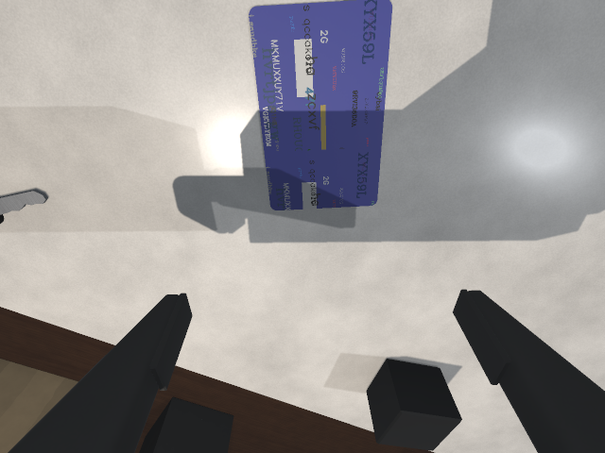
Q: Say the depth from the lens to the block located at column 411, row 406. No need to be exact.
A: 20 cm
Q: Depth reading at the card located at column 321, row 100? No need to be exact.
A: 14 cm
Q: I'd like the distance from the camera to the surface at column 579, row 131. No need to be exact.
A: 14 cm
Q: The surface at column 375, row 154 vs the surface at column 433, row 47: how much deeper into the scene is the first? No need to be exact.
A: 2 cm
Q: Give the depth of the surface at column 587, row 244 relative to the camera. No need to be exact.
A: 18 cm
